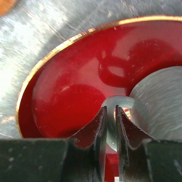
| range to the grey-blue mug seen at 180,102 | 139 millimeters |
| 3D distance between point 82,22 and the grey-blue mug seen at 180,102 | 116 millimeters |
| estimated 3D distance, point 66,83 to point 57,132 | 96 millimeters |
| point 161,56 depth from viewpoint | 167 millimeters |
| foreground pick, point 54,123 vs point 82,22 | point 82,22 |
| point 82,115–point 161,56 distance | 128 millimeters |
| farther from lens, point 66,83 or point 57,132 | point 57,132 |
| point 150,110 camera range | 152 millimeters |
